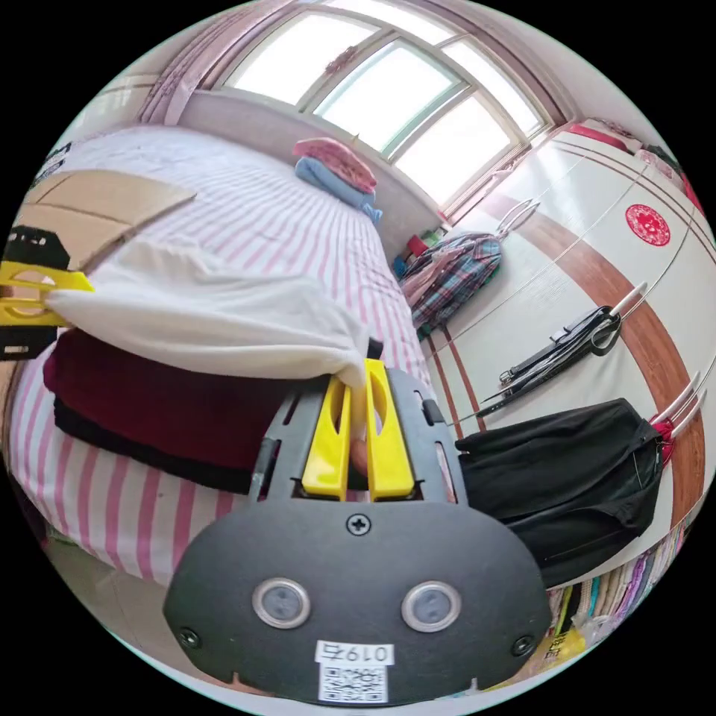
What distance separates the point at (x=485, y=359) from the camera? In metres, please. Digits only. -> 1.84
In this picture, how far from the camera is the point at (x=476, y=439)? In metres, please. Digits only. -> 1.45
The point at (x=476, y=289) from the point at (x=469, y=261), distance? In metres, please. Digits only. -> 0.31
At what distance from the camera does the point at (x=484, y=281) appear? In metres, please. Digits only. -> 1.93
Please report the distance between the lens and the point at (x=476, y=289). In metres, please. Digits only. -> 1.97
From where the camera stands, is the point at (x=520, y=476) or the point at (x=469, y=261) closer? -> point at (x=520, y=476)
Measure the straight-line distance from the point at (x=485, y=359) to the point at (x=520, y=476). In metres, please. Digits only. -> 1.18
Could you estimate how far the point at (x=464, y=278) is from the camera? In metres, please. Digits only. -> 1.93
